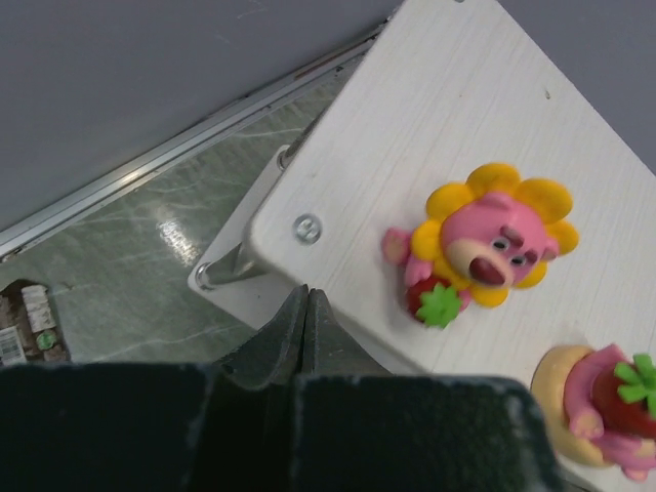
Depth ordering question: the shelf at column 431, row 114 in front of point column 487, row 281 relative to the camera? No
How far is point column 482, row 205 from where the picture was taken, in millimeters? 136 millimeters
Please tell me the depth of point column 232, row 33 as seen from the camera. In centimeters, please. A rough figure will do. 35 centimeters
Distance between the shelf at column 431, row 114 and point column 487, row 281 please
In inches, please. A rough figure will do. 4 inches
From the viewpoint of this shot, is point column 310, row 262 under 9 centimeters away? No
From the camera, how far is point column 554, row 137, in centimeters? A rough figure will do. 23 centimeters
